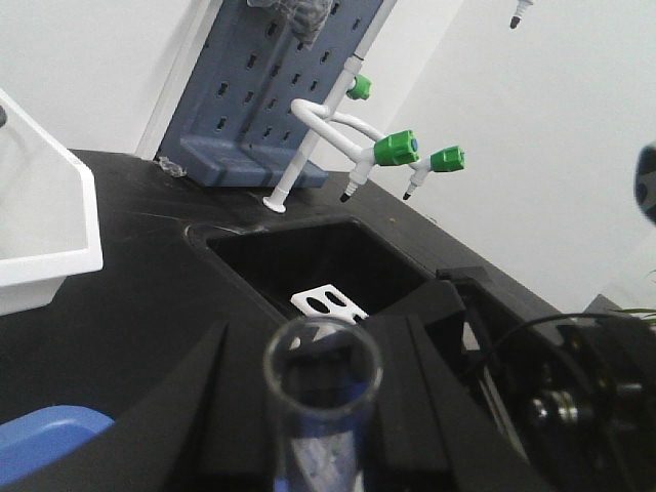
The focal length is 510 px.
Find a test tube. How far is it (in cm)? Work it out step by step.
Location: (319, 440)
Opposite edges: (269, 403), (373, 403)
Apparent size = 373 - 269 = 104 px
Real size ≈ 1.7 cm
Depth = focal length · real size / apparent size = 510 · 1.7 / 104 = 8.3 cm
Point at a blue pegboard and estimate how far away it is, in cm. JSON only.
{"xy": [257, 93], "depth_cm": 84.6}
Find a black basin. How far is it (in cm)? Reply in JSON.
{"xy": [308, 251], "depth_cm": 83.4}
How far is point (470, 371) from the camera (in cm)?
17.4
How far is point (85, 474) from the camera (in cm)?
6.4
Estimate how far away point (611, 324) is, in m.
0.12
